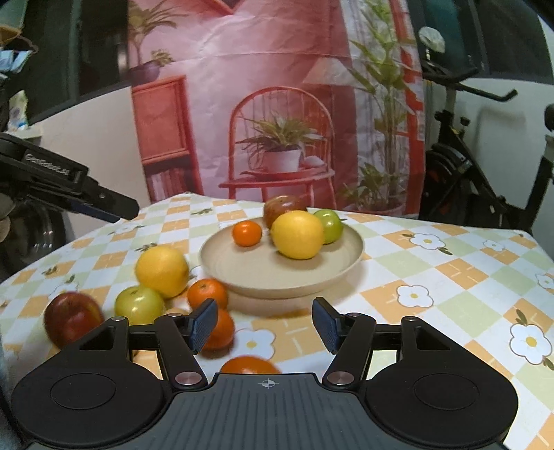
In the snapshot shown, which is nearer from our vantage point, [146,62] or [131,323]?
[131,323]

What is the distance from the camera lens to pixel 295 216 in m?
0.292

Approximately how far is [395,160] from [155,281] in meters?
1.134

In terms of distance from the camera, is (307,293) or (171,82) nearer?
(307,293)

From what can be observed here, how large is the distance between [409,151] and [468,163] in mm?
301

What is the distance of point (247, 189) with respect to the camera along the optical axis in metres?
0.978

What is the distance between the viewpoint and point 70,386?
4.3 cm

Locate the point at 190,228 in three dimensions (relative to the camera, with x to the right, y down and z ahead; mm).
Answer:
(-137, -25, 459)

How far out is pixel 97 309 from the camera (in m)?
0.182

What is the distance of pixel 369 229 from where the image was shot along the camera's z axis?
15.22 inches

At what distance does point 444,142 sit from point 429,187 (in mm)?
259

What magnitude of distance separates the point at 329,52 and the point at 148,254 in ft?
3.305

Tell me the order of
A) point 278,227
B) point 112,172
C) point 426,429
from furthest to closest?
point 112,172
point 278,227
point 426,429

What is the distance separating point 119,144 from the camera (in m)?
1.058

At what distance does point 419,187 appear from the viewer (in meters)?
1.103

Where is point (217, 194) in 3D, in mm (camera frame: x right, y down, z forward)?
(-180, -180, 961)

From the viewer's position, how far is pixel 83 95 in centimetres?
100.1

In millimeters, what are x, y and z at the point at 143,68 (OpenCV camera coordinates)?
(-443, -630, 705)

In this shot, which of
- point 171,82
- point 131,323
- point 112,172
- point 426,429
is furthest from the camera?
point 112,172

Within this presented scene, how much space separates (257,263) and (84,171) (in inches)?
8.72

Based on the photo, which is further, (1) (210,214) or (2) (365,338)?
(1) (210,214)

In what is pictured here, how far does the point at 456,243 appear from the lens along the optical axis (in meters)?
0.308

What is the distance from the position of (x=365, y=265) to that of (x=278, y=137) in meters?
0.756
